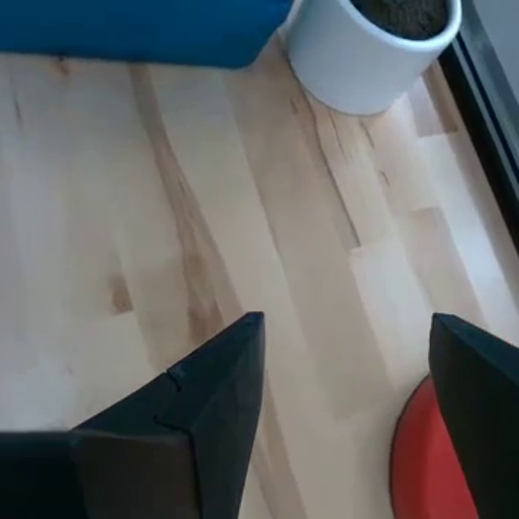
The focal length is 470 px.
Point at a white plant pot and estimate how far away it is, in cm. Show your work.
Location: (358, 65)
Opposite edges: (289, 57), (436, 57)
Apparent size = 436 - 289 = 147 px
Actual size ≈ 9.9 cm
Distance from the camera = focal length × actual size / apparent size = 470 × 9.9 / 147 = 31.7 cm
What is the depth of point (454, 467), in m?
0.26
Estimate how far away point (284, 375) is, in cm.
27.1
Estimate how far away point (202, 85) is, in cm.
30.1
